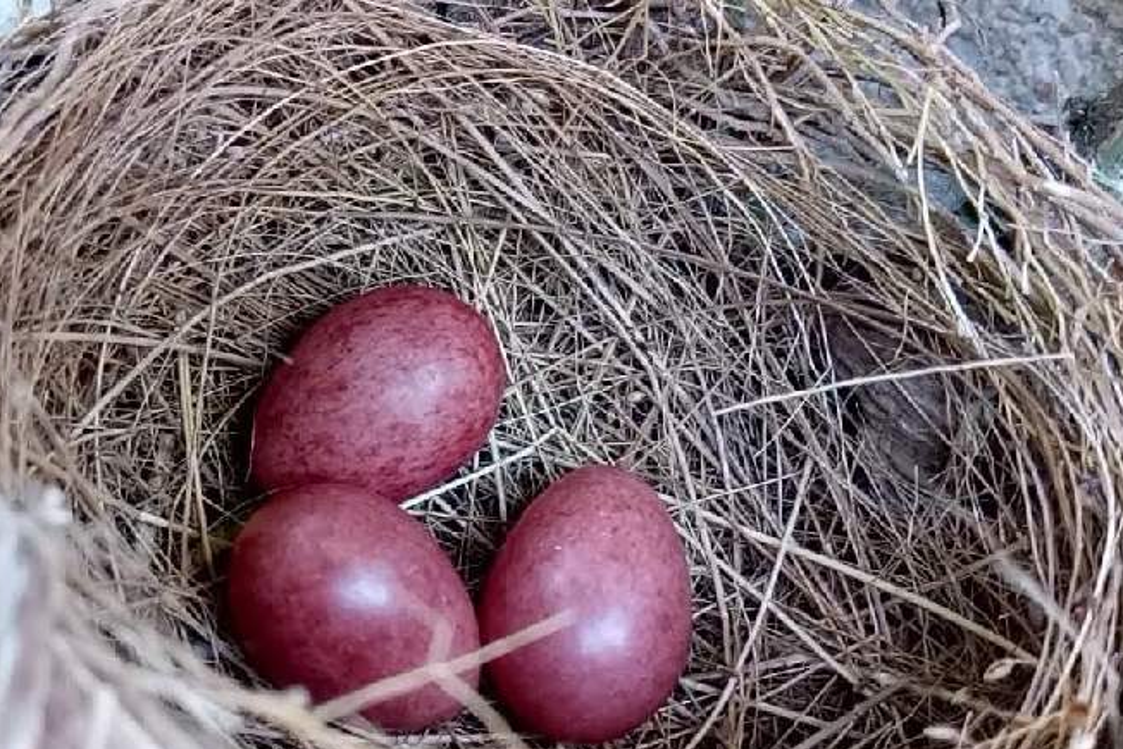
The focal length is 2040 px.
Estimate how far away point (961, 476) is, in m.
0.16
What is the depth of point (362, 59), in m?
0.17
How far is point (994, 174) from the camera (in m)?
0.16
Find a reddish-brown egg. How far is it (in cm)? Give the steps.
Location: (603, 605)
Opposite edges: (576, 739), (607, 467)
Size in pixels = sqrt((607 - 576)^2 + (739 - 467)^2) = 274 px
Actual size: about 2.1 cm
Distance from the camera = focal length * actual size / size in pixels = 2040 * 2.1 / 274 = 15.6 cm
